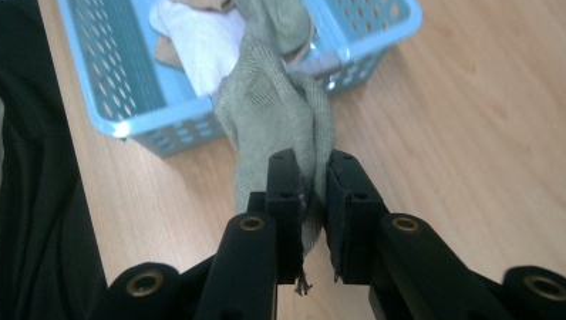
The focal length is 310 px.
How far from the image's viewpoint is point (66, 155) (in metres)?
0.268

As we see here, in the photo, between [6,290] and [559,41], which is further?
[559,41]

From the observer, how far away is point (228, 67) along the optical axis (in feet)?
0.802

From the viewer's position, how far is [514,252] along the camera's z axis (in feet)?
0.785

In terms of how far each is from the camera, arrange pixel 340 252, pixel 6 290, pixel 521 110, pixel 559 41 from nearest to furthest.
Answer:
pixel 340 252 < pixel 6 290 < pixel 521 110 < pixel 559 41

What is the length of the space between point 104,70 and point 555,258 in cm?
35.9

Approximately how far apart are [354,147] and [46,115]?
0.276 meters

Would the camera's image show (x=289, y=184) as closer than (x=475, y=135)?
Yes

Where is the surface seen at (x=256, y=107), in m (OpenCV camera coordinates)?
(-0.010, -0.020, 0.115)

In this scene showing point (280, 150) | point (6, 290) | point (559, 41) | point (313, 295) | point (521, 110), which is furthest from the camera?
point (559, 41)

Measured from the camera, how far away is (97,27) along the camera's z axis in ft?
0.735

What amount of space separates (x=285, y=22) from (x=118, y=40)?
145 mm

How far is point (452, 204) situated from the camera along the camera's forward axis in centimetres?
24.8

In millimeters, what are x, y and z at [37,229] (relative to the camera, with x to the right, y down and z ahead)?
(-210, 60, 259)

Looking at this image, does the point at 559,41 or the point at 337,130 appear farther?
the point at 559,41

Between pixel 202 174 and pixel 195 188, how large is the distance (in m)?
0.012

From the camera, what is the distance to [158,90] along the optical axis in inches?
10.34

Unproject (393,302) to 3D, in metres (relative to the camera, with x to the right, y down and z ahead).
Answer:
(0.025, 0.033, 0.070)

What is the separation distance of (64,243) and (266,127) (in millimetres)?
250

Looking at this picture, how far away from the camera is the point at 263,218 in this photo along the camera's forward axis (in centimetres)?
7.6

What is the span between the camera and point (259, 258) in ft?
0.203

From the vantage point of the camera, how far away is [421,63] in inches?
11.16

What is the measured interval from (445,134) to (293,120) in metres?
0.215
